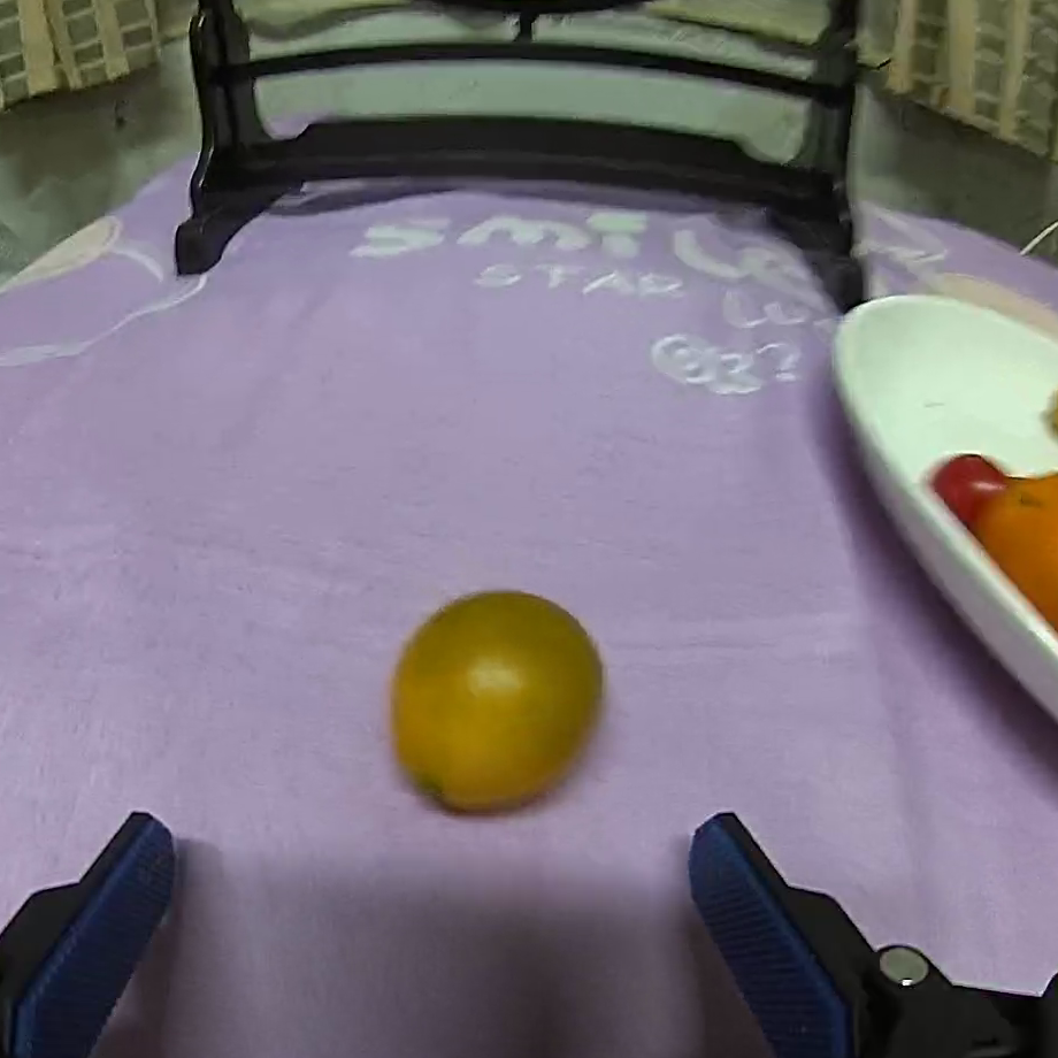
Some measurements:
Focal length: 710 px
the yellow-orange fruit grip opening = 37 mm.
